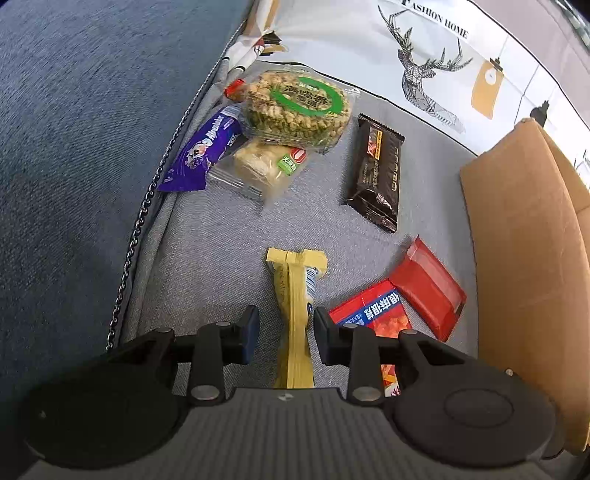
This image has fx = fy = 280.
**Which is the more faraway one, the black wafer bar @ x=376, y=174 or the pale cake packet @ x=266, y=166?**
the black wafer bar

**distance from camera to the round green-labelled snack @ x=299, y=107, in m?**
0.172 m

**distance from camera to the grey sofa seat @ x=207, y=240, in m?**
0.171 m

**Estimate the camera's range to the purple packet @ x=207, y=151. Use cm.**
16.7 cm

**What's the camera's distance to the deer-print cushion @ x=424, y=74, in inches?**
13.4 in

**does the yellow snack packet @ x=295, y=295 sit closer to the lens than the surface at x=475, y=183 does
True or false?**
true

